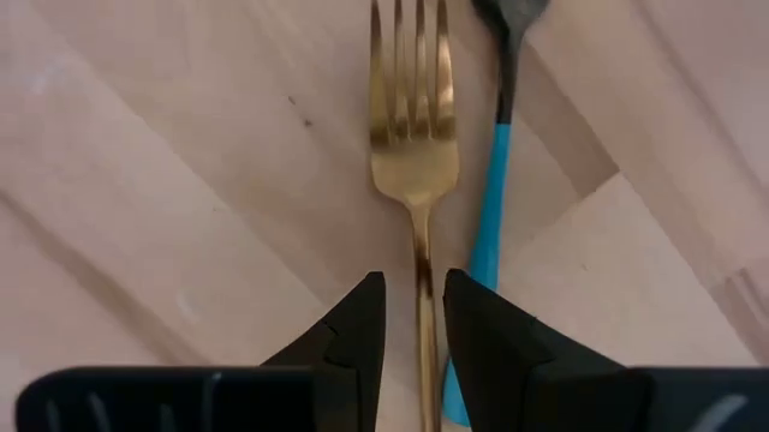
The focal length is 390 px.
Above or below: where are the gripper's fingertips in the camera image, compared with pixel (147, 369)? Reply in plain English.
In the camera image, the gripper's fingertips are above pixel (147, 369).
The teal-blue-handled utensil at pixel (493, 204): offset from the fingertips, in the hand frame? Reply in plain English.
The move is 2.0 cm right, 2.1 cm up and 0.6 cm forward.
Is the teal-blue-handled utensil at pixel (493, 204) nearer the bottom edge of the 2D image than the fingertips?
No.
